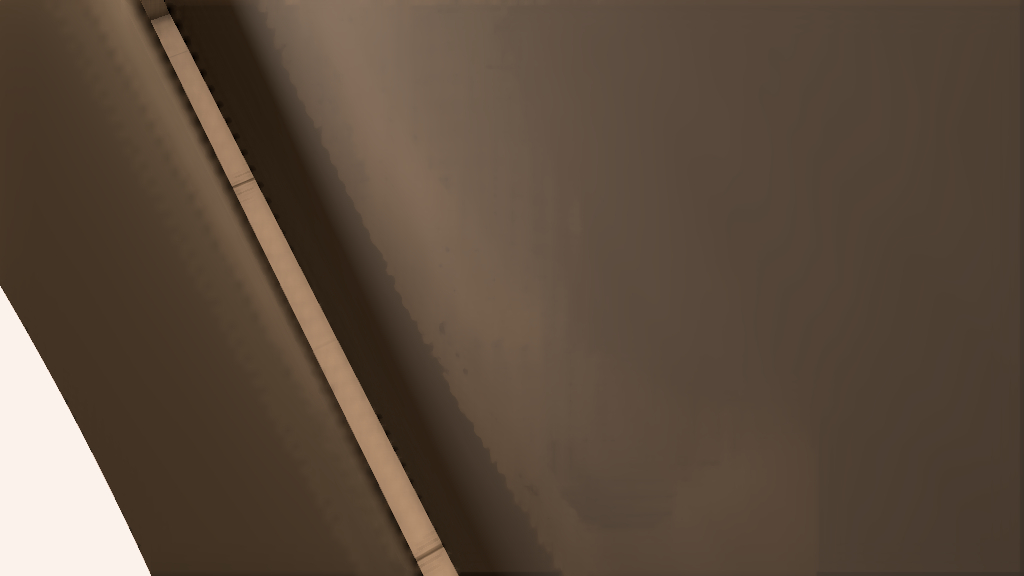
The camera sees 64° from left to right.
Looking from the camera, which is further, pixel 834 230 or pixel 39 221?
pixel 834 230

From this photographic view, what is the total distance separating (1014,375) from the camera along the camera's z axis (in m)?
0.061

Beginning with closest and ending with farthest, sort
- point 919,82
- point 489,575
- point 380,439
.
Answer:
point 919,82
point 489,575
point 380,439

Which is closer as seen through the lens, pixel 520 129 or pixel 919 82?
pixel 919 82

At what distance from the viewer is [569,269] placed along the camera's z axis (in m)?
0.143

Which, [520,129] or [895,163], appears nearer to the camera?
[895,163]

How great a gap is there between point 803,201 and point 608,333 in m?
0.067

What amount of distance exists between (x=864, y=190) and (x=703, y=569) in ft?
0.338

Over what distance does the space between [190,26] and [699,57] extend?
1280 mm

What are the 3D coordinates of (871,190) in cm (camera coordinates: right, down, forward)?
(2.9, -0.8, 6.6)

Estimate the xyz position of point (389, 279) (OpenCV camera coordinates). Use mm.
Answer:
(-58, -4, 386)

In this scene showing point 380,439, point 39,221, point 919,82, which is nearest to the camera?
point 39,221

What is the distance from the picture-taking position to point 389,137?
0.769 ft

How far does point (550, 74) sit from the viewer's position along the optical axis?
0.371ft

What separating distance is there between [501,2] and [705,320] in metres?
0.054

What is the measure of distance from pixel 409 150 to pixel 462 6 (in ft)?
0.289

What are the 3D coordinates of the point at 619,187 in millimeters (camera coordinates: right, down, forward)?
(14, -14, 109)

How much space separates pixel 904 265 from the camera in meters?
0.067

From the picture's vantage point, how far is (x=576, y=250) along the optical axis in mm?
135

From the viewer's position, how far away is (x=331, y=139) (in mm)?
350

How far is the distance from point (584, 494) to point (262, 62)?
0.357 meters

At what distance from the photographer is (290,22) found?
307 mm

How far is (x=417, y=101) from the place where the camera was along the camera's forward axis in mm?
187
